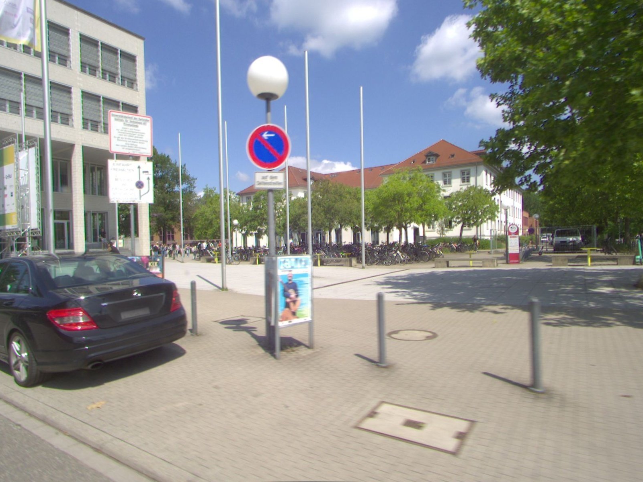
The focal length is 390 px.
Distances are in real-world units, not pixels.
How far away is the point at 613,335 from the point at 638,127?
3168mm

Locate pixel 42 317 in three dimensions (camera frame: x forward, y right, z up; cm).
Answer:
(402, -292, -77)

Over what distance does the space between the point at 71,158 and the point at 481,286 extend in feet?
118

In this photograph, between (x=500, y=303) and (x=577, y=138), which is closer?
(x=577, y=138)

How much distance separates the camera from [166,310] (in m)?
4.80

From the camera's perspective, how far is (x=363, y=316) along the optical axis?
25.8ft

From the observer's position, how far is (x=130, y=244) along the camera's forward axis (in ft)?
115

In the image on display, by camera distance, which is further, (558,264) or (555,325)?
(558,264)

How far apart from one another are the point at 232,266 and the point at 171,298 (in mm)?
20902

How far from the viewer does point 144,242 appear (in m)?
34.1

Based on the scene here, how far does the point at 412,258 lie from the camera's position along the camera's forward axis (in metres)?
28.1

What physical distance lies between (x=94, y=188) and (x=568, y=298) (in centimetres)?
4156

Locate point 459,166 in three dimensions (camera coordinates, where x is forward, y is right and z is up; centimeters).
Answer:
(5622, 1928, 999)

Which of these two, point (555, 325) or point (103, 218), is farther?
point (103, 218)

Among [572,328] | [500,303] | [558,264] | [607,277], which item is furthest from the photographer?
[558,264]

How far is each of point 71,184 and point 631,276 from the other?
39.2 meters

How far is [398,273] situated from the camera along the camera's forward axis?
719 inches

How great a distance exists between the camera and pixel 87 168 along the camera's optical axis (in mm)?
35836

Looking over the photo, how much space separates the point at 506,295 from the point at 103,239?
3593 cm

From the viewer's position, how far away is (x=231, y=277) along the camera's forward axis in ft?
58.7

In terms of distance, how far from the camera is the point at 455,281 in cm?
1386

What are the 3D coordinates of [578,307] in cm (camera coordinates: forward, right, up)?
(804, 513, -128)

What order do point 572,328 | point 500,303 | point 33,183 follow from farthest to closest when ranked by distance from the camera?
point 33,183, point 500,303, point 572,328
